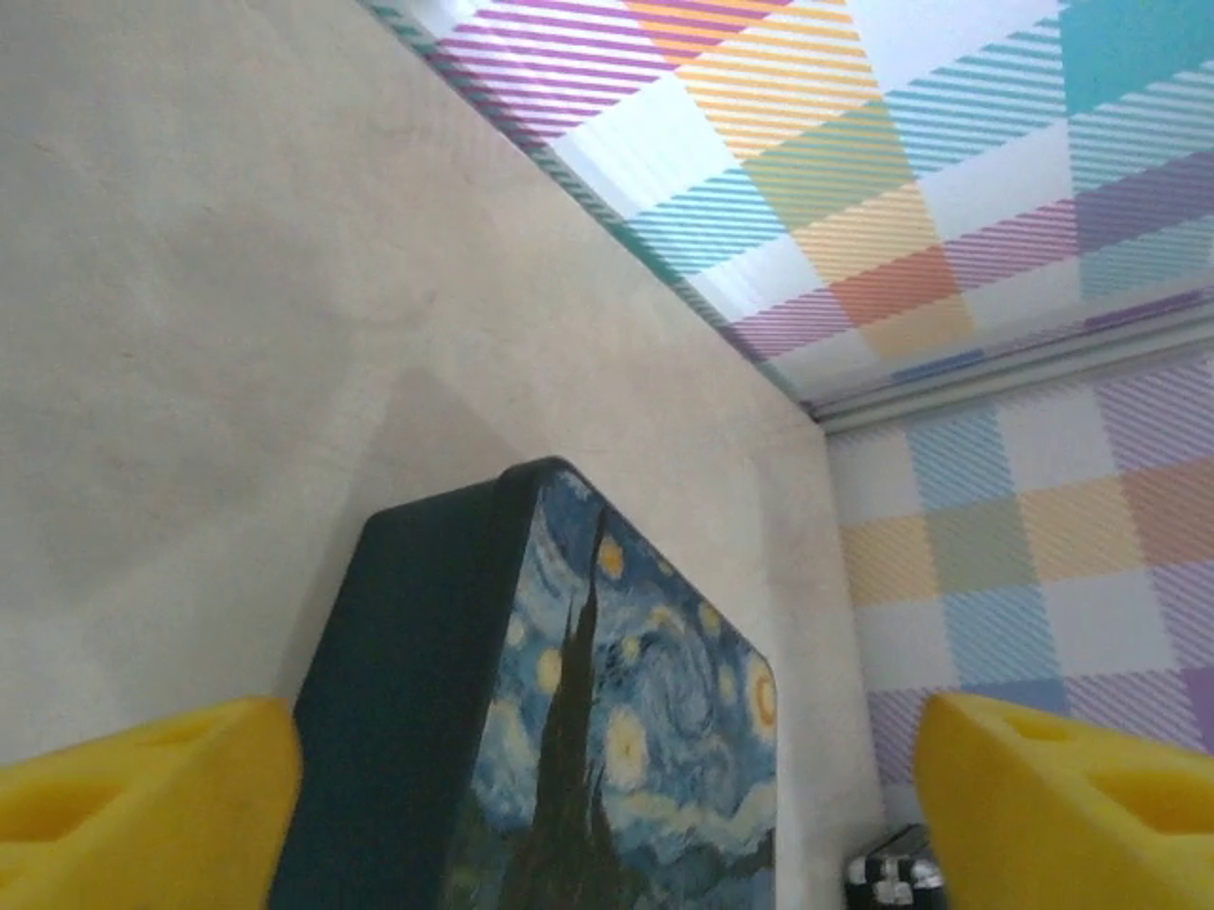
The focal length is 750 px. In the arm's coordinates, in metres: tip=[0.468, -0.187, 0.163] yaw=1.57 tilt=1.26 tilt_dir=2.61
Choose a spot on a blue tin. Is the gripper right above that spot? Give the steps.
Blue tin: at (607, 723)
Where the gripper would land: (48, 797)
Offset right in the picture: about 0.102 m
Offset up in the picture: about 0.022 m
Picture right, in the arm's axes = (cos(yaw), sin(yaw)) = (cos(1.57), sin(1.57)) = (0.001, 1.000)
Picture up, in the arm's axes = (-sin(yaw), cos(yaw)) = (-1.000, 0.001)
Move = offset right * picture right + offset up * picture up = 0.102 * (0.001, 1.000) + 0.022 * (-1.000, 0.001) = (-0.022, 0.102) m
Target = tip + move = (0.468, -0.187) + (-0.022, 0.102) = (0.446, -0.085) m
Distance to move = sqrt((-0.022)^2 + 0.102^2) = 0.104 m
Lined up (within 0.02 m)? 0.104 >= 0.02, so no
